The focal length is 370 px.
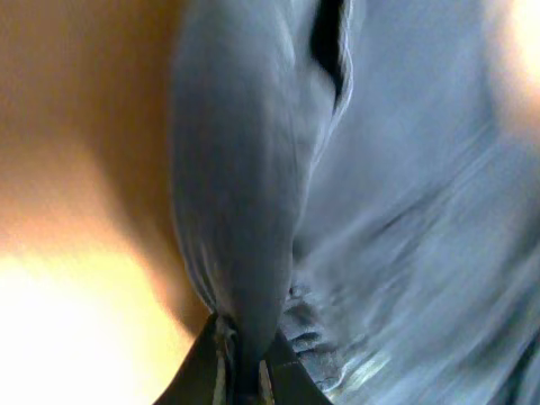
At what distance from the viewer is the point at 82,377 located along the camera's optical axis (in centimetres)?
15.1

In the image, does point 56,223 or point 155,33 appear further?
point 155,33

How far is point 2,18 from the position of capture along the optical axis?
0.401ft

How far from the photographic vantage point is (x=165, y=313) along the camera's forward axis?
0.576ft

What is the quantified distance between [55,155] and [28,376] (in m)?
0.088

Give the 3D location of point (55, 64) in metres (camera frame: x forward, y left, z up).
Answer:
(0.135, 0.083, 0.054)

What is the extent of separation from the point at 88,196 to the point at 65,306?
0.153 ft

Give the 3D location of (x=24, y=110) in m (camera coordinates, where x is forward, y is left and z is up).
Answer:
(0.129, 0.092, 0.034)

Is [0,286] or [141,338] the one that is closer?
[0,286]

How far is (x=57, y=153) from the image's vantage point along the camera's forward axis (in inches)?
5.42

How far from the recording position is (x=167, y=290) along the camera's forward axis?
175mm

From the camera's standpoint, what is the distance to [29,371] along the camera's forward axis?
137 millimetres

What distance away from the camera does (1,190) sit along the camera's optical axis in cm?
12.6

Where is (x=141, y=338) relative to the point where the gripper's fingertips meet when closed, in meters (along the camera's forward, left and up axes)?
(0.073, 0.052, -0.030)

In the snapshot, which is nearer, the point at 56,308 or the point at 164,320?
the point at 56,308

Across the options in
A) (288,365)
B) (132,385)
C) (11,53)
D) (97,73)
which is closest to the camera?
(288,365)

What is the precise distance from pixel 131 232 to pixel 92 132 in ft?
0.152

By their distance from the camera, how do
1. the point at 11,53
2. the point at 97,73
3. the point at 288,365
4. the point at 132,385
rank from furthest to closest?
the point at 132,385
the point at 97,73
the point at 11,53
the point at 288,365

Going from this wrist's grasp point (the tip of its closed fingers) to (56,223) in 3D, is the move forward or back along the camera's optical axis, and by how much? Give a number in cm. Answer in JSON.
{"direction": "forward", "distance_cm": 4.5}

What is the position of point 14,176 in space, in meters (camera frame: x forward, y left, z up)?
(0.128, 0.096, 0.010)

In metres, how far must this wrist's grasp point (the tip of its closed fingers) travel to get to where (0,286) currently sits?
0.098

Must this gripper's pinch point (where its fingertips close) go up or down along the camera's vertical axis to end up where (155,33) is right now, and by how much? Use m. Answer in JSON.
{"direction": "up", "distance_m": 0.110}

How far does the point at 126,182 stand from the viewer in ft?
0.516

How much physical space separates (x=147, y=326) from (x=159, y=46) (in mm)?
131

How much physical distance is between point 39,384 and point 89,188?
8.2 centimetres

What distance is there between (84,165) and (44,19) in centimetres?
5.7

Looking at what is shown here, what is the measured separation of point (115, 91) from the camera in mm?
151
